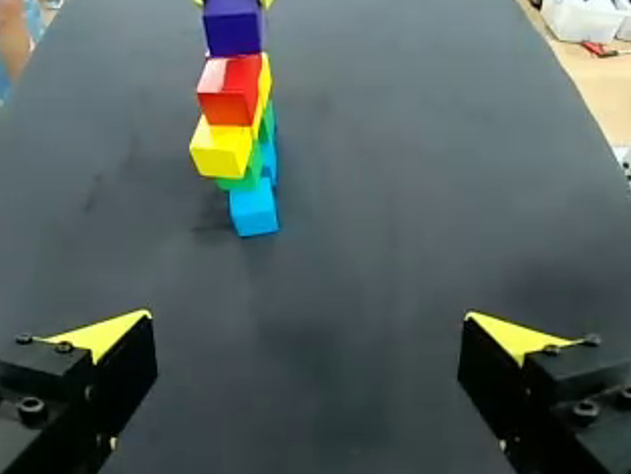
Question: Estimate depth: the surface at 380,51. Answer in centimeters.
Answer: 41.7 centimeters

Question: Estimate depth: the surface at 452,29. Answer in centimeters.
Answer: 43.6 centimeters

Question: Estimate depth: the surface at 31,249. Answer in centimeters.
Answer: 31.6 centimeters

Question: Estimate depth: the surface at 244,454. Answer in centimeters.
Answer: 24.4 centimeters

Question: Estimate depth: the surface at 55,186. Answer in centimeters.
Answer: 34.7 centimeters

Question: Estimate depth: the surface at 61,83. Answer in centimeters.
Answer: 42.0 centimeters

